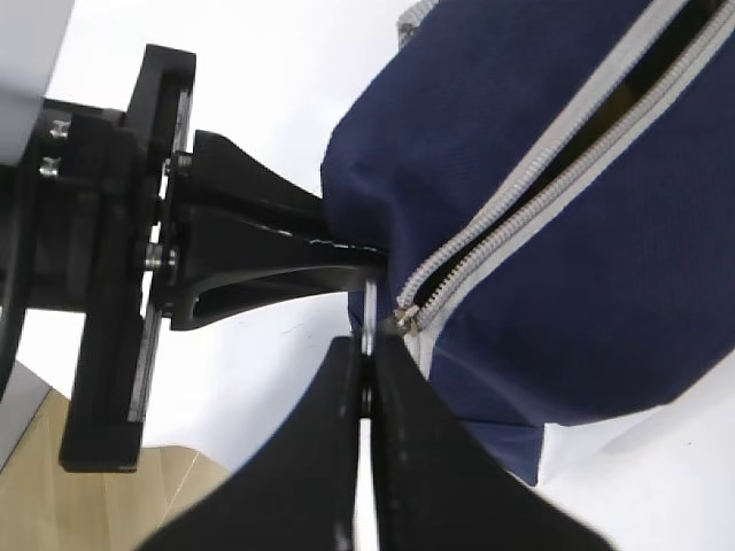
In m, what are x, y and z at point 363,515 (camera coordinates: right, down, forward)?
(-0.004, 0.164, 0.356)

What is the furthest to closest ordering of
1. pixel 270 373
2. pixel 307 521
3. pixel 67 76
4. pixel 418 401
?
1. pixel 67 76
2. pixel 270 373
3. pixel 418 401
4. pixel 307 521

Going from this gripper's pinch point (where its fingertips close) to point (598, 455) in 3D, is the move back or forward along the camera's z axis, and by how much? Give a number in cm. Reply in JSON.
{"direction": "forward", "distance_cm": 20.6}

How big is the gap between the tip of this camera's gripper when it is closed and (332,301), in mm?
281

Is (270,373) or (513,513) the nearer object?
(513,513)

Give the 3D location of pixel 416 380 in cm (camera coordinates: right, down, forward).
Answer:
(0.8, 2.1, 9.6)

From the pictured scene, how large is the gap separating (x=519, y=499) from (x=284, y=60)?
17.79 inches

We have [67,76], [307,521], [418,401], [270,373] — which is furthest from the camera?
[67,76]

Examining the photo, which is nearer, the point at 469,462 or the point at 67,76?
the point at 469,462

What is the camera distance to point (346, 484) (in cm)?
6.9

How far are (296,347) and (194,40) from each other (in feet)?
0.958

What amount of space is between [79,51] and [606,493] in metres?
0.571

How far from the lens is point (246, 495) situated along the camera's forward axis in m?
0.066

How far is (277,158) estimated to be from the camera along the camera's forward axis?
0.445 metres

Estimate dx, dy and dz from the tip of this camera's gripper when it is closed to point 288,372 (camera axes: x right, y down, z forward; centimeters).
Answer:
(-5.7, 5.8, 27.9)

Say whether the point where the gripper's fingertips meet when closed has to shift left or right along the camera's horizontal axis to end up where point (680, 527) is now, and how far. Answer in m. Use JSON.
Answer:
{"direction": "right", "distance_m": 0.169}

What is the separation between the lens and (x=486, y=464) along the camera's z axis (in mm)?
73

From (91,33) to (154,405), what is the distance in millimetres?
361

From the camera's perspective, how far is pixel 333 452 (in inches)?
2.99

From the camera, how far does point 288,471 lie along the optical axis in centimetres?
7.2

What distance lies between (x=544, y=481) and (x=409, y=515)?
0.304 meters

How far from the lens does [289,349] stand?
0.404 metres

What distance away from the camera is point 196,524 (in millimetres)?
60

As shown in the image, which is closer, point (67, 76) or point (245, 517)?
point (245, 517)

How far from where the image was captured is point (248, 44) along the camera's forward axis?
48.2 centimetres

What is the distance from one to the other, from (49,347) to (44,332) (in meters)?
0.015

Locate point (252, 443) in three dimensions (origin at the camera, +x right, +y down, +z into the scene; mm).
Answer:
(-82, 132, 395)
